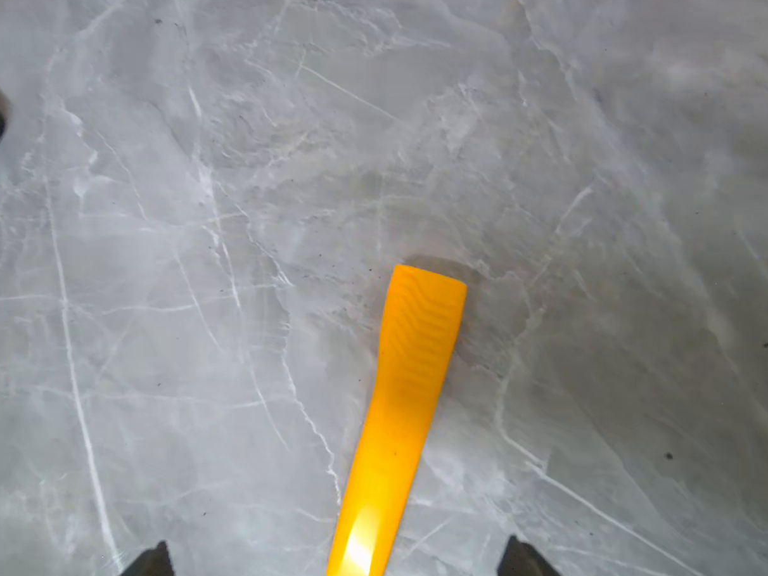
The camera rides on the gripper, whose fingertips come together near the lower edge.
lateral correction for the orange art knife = Right
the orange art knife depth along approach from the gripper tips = 87 mm
